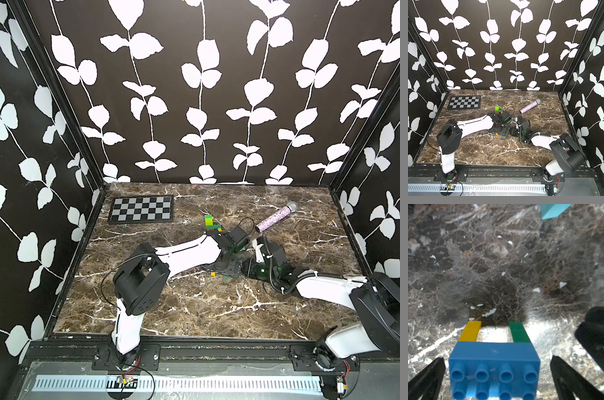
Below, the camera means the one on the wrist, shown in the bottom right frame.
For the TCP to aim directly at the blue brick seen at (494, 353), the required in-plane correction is 0.1 centimetres to the left and 2.0 centimetres up.
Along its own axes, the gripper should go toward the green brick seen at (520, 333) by 2.3 centimetres to the right and 1.2 centimetres up.
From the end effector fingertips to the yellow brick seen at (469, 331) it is 3.6 centimetres.
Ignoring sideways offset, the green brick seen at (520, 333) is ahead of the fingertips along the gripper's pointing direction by 1.9 centimetres.
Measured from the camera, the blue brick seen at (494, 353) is 7.9 centimetres away.
